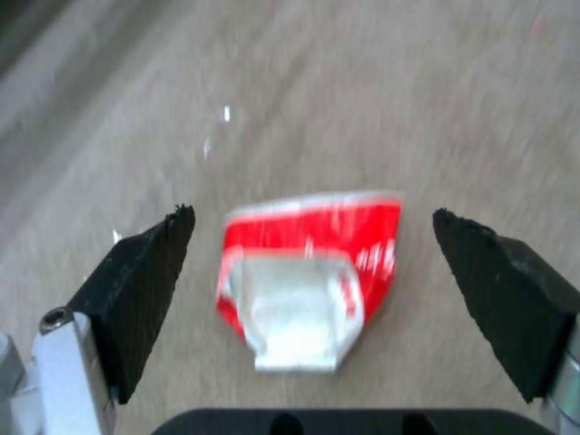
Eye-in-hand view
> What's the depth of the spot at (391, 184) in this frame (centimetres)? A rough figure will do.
27 centimetres
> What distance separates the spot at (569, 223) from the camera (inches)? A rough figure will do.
9 inches
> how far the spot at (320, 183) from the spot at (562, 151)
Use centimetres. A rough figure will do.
20 centimetres
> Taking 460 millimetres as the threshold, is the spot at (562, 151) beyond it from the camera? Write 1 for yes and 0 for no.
0
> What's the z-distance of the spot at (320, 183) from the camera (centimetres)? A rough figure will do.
29 centimetres
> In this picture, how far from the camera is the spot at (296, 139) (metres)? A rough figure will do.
0.32 metres
